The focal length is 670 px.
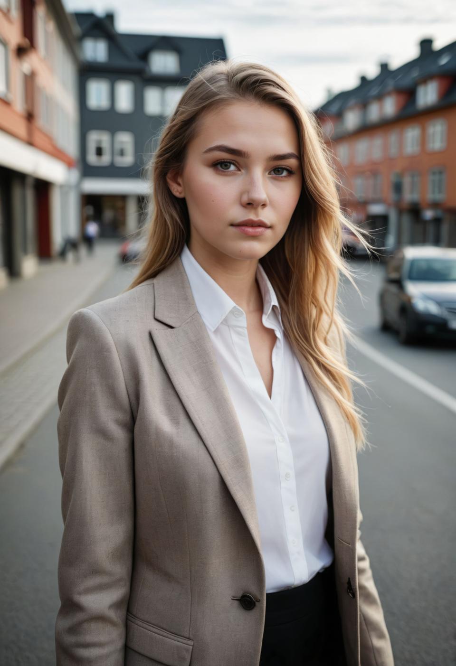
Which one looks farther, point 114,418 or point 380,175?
point 380,175

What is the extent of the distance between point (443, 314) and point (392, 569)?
25.8 feet

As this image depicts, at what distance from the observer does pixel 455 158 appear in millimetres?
42688

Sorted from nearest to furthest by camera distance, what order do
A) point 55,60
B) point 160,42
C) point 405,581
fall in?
point 405,581 → point 55,60 → point 160,42

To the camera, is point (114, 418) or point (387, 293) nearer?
point (114, 418)

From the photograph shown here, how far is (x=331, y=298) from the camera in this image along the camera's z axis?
2.19m

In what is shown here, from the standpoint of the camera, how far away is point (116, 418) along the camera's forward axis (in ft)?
5.16

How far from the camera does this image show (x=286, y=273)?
7.32 feet

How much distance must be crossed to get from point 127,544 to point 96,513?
0.40ft

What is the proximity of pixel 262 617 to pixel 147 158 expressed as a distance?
1.77 m

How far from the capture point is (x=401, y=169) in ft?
166

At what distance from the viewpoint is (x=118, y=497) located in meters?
1.60

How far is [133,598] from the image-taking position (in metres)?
1.66

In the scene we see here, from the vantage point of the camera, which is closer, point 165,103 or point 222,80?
point 222,80

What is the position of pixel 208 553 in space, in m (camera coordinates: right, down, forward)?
(-0.05, 0.53, 1.60)

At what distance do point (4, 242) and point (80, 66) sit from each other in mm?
27861

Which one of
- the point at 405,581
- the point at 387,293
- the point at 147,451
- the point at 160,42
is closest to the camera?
the point at 147,451

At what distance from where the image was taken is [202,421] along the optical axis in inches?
63.4

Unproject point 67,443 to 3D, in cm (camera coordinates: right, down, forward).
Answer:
(-38, 26, 159)

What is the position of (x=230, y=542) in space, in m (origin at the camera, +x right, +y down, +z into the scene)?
(0.01, 0.51, 1.62)

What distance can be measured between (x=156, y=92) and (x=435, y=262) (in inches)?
1731

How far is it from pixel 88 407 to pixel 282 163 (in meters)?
0.81

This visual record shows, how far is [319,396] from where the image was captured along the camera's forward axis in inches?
75.8
